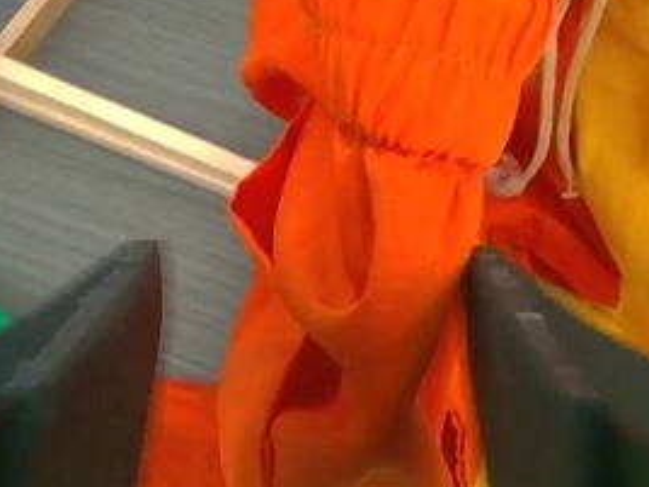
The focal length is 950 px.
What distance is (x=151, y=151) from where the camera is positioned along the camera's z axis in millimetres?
552

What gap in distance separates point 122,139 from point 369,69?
0.437 metres

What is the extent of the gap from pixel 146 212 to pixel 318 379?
15.78 inches

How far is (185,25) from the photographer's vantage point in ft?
2.027

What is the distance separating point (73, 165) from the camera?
22.12 inches

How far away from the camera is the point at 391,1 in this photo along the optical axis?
13.3 centimetres

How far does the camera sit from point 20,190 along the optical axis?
55.2 centimetres

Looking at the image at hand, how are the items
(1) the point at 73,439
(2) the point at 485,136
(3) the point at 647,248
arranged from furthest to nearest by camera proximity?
(3) the point at 647,248 → (2) the point at 485,136 → (1) the point at 73,439

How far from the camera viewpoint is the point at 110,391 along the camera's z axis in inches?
4.65

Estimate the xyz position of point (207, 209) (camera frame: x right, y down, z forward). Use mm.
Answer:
(-69, -21, 556)

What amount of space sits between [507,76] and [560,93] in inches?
9.84

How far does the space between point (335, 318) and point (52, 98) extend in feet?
1.436

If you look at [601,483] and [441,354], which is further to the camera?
[441,354]

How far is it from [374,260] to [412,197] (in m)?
0.011

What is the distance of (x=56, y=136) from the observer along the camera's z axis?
56.9 centimetres

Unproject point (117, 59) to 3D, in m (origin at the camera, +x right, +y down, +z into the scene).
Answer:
(-0.133, -0.119, 0.601)

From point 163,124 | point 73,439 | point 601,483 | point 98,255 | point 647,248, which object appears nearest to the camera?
point 601,483

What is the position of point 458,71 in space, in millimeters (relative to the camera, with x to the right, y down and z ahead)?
(19, -25, 135)

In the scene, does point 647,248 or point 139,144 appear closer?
point 647,248

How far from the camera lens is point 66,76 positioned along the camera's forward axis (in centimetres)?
59.2

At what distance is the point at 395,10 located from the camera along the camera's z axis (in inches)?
5.23

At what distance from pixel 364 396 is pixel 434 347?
14 mm

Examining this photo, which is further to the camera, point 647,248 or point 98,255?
point 98,255
